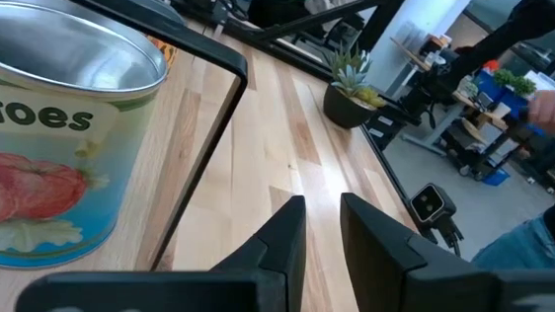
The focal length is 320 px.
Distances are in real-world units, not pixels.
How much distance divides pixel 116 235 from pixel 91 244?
6.0cm

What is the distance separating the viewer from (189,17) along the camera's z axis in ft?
2.10

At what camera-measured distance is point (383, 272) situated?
2.64 inches

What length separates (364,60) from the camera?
0.60 m

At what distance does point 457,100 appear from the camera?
3.12m

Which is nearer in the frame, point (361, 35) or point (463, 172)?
point (361, 35)

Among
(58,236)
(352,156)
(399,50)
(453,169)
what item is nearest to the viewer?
(58,236)

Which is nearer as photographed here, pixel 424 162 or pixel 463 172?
pixel 424 162

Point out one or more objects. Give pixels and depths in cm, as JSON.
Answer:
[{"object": "tomato can", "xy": [53, 119], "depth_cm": 10.4}]

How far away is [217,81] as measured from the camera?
1.598 feet

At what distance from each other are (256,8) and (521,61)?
10.809 ft

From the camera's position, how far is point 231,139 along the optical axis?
38.8 centimetres

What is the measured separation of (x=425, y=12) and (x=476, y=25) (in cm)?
73.3

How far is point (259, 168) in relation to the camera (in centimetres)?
37.0

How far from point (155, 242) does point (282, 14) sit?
210.0 cm

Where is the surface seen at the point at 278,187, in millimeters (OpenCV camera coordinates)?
(2, 35, 360)

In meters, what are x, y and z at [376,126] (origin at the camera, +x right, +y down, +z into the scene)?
(0.270, -0.079, 0.857)

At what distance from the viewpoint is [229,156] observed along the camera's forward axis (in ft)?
1.18
